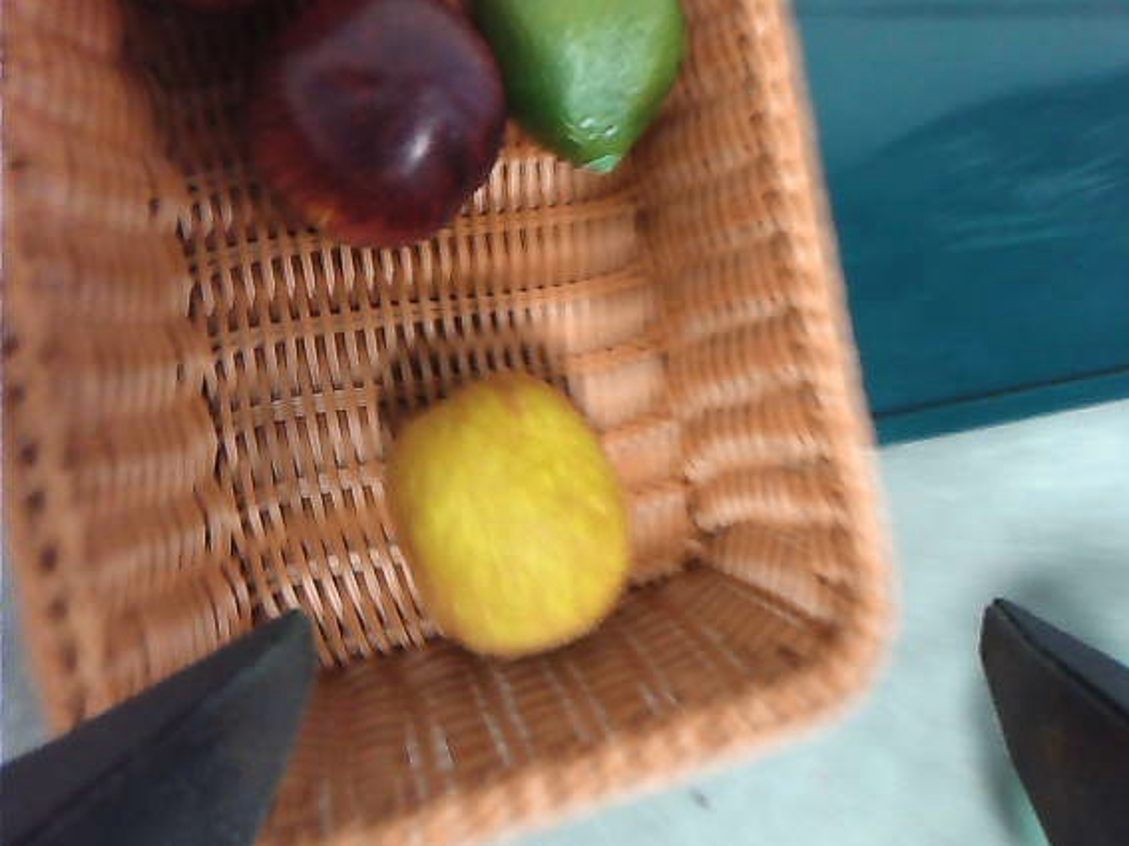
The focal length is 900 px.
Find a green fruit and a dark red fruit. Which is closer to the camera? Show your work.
Green fruit: at (578, 12), depth ~ 22.9 cm
Dark red fruit: at (379, 98), depth ~ 20.5 cm
Comparison: 20.5 < 22.9
Answer: dark red fruit
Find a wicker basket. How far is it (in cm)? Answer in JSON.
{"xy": [214, 363], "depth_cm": 24.2}
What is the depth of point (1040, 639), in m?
0.108
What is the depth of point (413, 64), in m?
0.207
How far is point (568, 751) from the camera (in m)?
0.214
